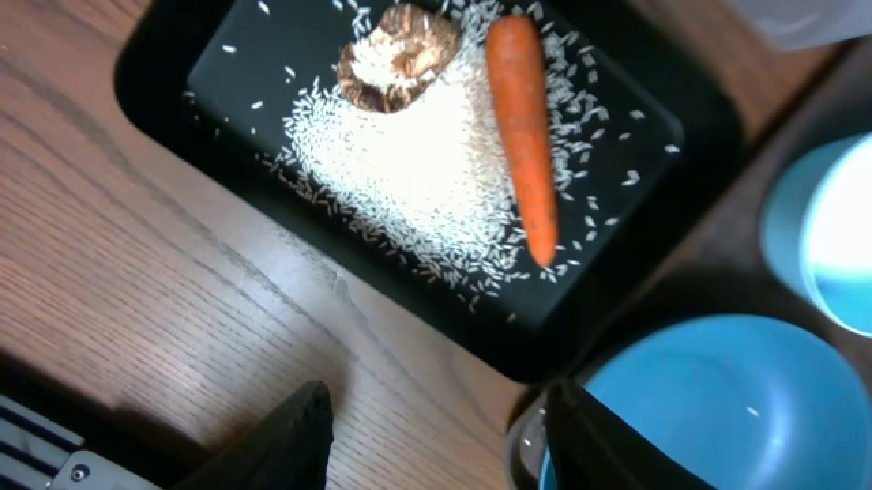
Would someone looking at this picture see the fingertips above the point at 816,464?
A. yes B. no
A
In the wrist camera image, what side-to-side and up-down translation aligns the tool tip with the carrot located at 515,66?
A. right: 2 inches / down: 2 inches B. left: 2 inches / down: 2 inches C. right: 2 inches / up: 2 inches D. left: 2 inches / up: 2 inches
C
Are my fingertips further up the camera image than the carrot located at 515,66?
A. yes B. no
B
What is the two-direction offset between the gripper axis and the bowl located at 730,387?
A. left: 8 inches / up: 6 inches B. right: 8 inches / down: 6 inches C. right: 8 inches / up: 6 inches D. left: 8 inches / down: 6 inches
B
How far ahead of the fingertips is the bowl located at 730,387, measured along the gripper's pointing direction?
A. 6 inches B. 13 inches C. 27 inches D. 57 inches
A
